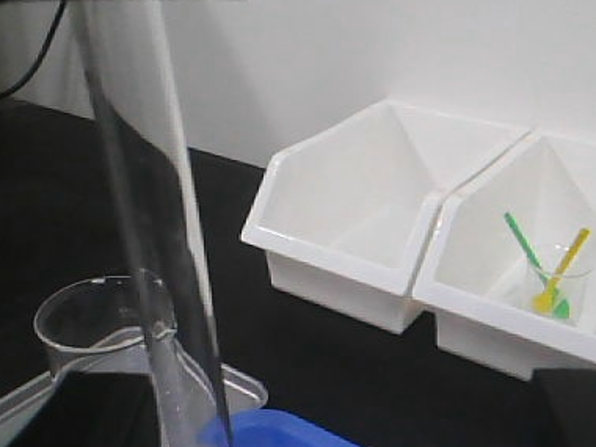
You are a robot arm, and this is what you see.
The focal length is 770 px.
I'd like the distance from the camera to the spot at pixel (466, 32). 70.4 cm
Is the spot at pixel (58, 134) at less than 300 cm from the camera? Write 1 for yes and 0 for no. 1
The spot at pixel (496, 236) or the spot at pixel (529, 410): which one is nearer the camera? the spot at pixel (529, 410)
